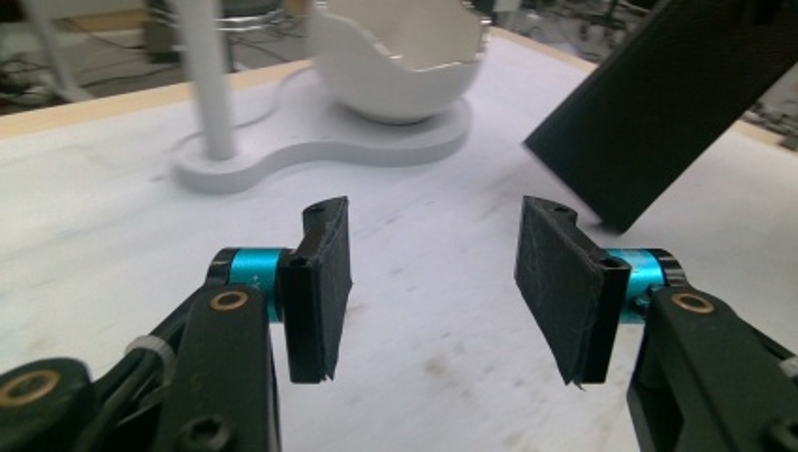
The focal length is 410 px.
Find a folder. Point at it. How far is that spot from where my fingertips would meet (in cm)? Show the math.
Where the fingertips would meet: at (433, 253), depth ≈ 11.4 cm
Folder: at (680, 104), depth ≈ 24.1 cm
Forward = object depth − fingertip depth = 24.1 − 11.4 = 12.7 cm
Right of the fingertips ≈ 15.8 cm
Down from the fingertips ≈ -8.0 cm
Straight-line distance = √(forward² + right² + down²) = √(12.7² + 15.8² + (-8.0)²) = 21.8 cm
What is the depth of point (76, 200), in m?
0.235
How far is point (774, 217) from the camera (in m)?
0.330
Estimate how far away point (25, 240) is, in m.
0.210
